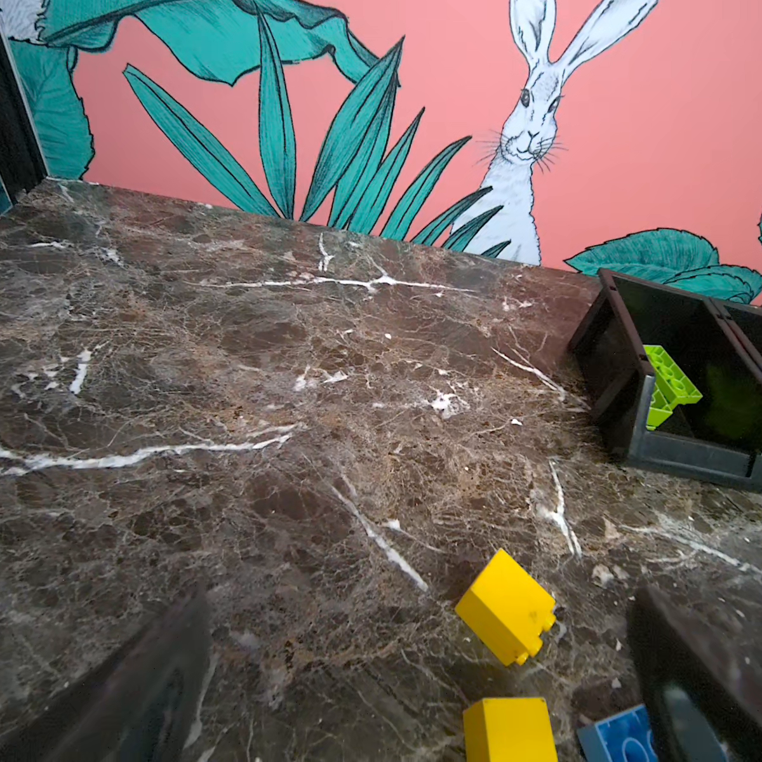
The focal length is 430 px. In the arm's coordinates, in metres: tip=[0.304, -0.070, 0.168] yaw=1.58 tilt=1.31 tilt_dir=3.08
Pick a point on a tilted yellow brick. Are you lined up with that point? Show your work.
Tilted yellow brick: pixel (506, 607)
Spot straight below the gripper: (328, 751)
Offset right in the picture ≈ 0.083 m
Offset up in the picture ≈ 0.051 m
Picture right, in the arm's axes = (cos(yaw), sin(yaw)) = (cos(1.58), sin(1.58)) = (-0.009, 1.000)
Picture up, in the arm's axes = (-sin(yaw), cos(yaw)) = (-1.000, -0.009)
Move = offset right × picture right + offset up × picture up = 0.083 × (-0.009, 1.000) + 0.051 × (-1.000, -0.009) = (-0.052, 0.083) m
Goal = tip + move = (0.304, -0.070) + (-0.052, 0.083) = (0.252, 0.013) m
Distance to move = √((-0.052)² + 0.083²) = 0.098 m
Lined up (within 0.02 m)? 0.098 ≥ 0.02, so no
